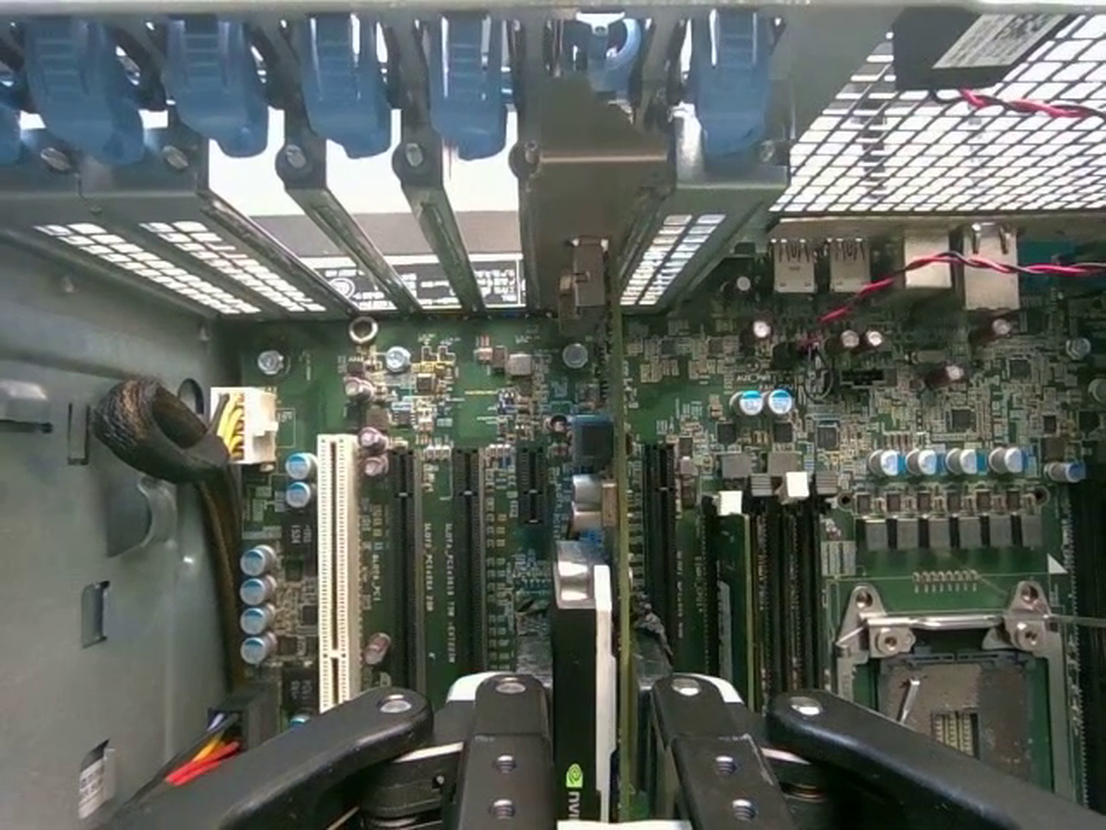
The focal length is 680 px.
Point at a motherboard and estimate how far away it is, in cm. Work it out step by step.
Location: (851, 519)
Edge pixels: (245, 470), (1072, 540)
Apparent size = √((1072 - 245)² + (540 - 470)²) = 830 px
True size ≈ 27.5 cm
Distance from the camera = focal length · true size / apparent size = 680 · 27.5 / 830 = 22.5 cm
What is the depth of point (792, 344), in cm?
22.4
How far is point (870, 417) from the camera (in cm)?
22.6
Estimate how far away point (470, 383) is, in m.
0.22
